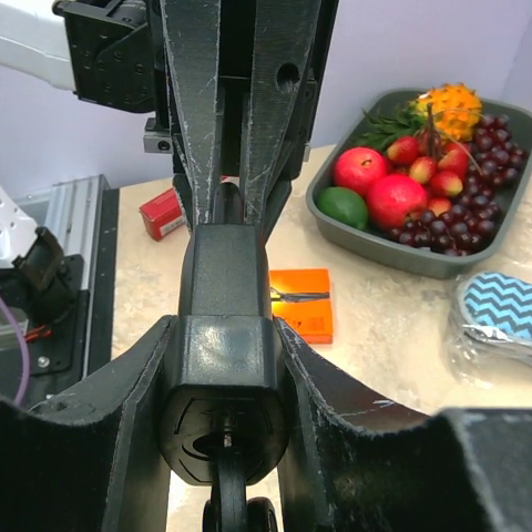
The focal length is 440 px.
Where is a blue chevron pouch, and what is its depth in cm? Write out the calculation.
Location: (523, 320)
Opposite edges: (510, 356), (529, 284)
Apparent span = √((529 − 510)² + (356 − 284)²) = 74 px
Physical span ≈ 8.3 cm
Depth = focal length × physical span / apparent span = 440 × 8.3 / 74 = 49.4 cm
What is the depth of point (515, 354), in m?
0.47
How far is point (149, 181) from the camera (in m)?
0.83
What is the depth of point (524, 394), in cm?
46.2
